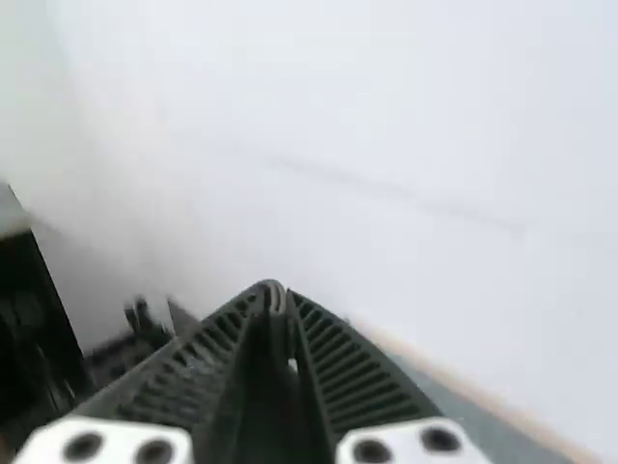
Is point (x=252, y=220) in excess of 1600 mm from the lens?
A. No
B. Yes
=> A
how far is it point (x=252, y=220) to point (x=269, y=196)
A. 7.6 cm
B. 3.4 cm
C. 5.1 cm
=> A
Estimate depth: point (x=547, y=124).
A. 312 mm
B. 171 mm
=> A
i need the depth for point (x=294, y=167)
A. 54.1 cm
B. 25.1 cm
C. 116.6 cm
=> A
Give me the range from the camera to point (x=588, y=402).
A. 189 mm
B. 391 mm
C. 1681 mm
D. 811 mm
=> B
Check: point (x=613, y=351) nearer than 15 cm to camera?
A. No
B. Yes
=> A
